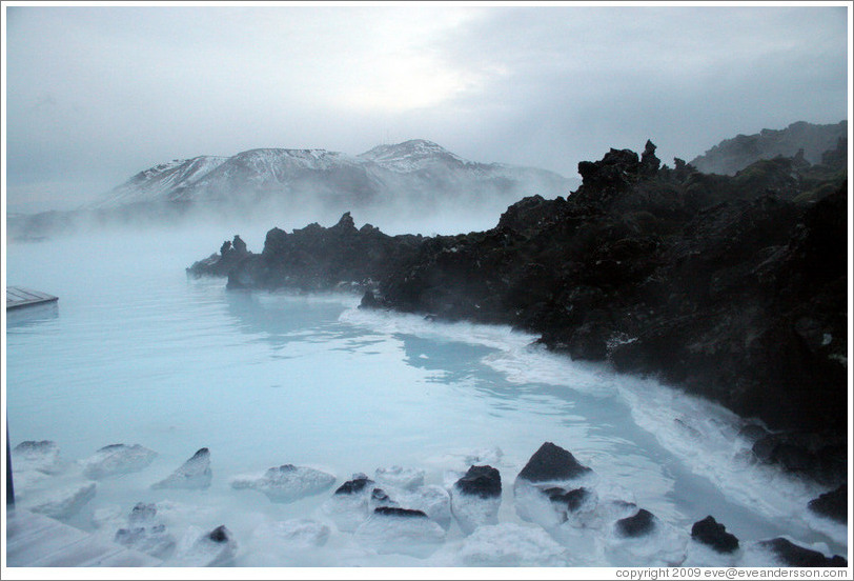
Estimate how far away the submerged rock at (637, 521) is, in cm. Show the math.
Edges: (619, 534), (654, 515)
Real size ≈ 28.1 cm
Size in pixels = √((654 − 619)² + (534 − 515)²) = 40 px
Focal length ≈ 600 px
Depth = focal length × real size ÷ size in pixels = 600 × 28.1 ÷ 40 = 421.5 cm
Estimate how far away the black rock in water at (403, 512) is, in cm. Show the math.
Edges: (373, 510), (427, 515)
Real size ≈ 39.9 cm
Size in pixels = √((427 − 373)² + (515 − 510)²) = 54 px
Depth = focal length × real size ÷ size in pixels = 600 × 39.9 ÷ 54 = 443.3 cm
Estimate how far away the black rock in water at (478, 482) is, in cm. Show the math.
Edges: (454, 484), (501, 484)
Real size ≈ 38.7 cm
Size in pixels = 501 − 454 = 47 px
Depth = focal length × real size ÷ size in pixels = 600 × 38.7 ÷ 47 = 494.0 cm
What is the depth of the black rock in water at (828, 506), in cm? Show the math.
Edges: (845, 483), (845, 524)
Real size ≈ 29.2 cm
Size in pixels = 524 − 483 = 41 px
Depth = focal length × real size ÷ size in pixels = 600 × 29.2 ÷ 41 = 427.3 cm
